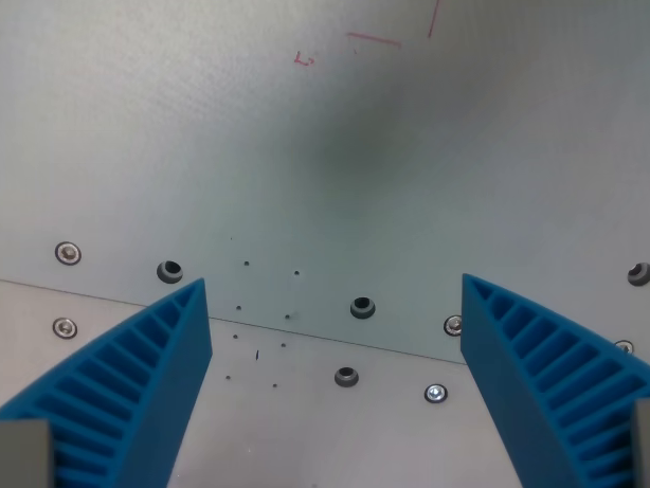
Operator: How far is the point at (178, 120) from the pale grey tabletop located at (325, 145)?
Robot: Approx. 9.6 centimetres.
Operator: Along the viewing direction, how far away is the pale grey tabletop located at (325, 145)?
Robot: Approx. 42.4 centimetres.
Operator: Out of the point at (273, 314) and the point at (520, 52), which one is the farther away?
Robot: The point at (273, 314).
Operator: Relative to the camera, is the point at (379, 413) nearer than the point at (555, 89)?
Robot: Nope.
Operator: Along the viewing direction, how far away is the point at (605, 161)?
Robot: Approx. 43.1 centimetres.
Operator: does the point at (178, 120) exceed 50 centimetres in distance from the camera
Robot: Nope.
